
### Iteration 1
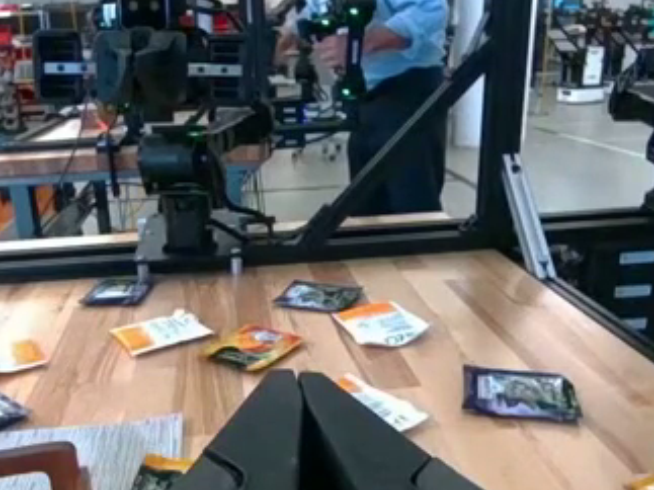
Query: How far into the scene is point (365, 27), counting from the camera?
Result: 2017 mm
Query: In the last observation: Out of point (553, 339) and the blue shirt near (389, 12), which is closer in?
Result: Point (553, 339)

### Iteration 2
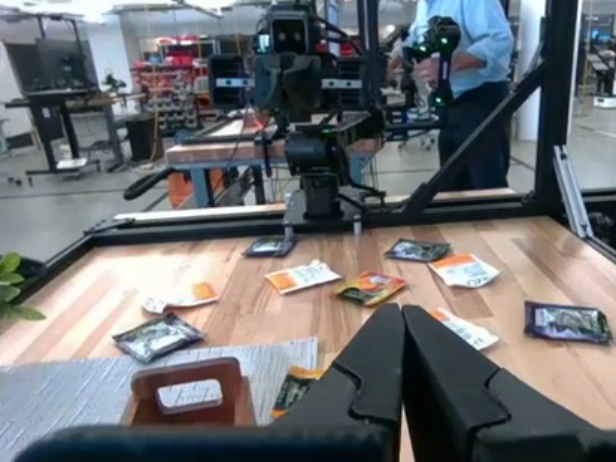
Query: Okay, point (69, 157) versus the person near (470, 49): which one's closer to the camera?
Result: The person near (470, 49)

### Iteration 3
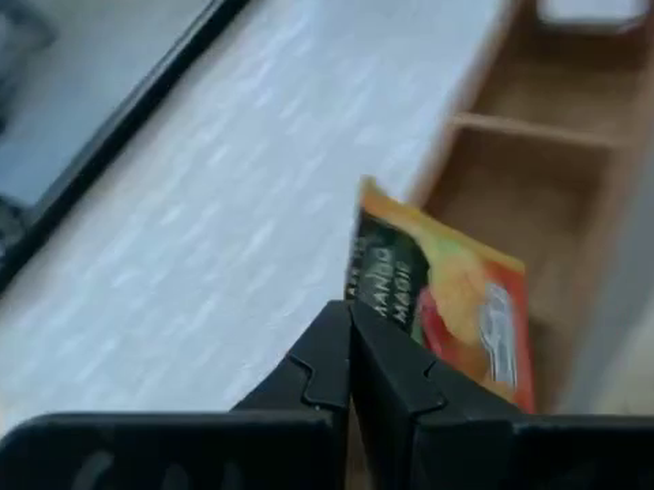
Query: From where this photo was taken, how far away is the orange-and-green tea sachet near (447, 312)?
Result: 132 mm
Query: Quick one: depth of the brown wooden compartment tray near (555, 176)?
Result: 204 mm

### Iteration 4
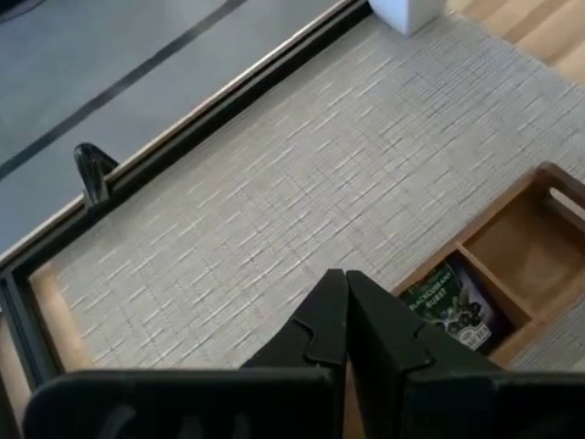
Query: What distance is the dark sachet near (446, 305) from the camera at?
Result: 257 mm
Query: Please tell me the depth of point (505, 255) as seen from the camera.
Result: 295 mm

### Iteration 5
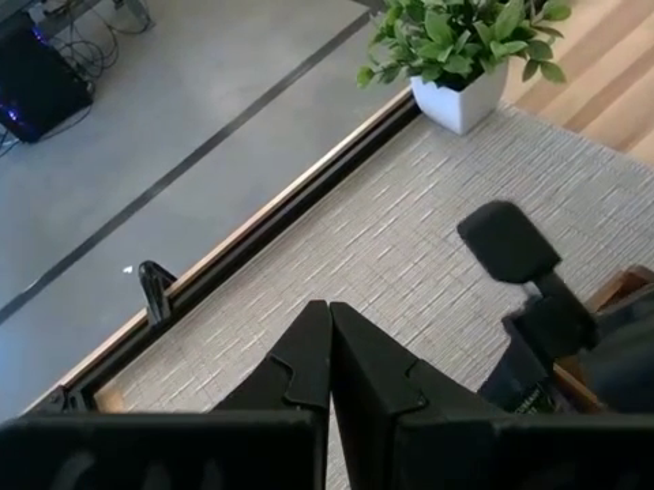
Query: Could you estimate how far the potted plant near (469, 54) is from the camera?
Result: 366 mm

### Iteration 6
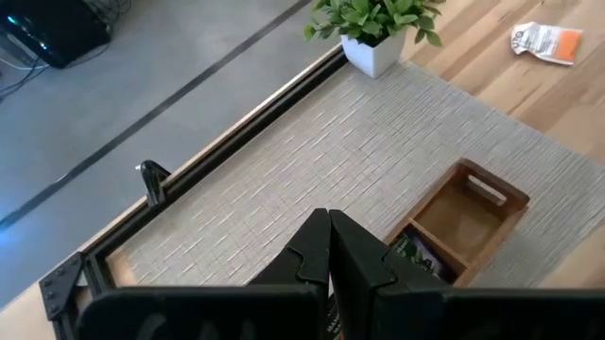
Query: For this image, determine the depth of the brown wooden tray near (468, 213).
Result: 335 mm
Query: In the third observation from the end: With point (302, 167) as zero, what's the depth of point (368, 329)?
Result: -301 mm
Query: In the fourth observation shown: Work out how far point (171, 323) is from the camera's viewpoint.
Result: 351 mm
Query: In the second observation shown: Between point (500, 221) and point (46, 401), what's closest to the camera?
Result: Point (46, 401)
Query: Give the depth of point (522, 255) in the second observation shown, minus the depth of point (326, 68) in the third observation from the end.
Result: 195 mm
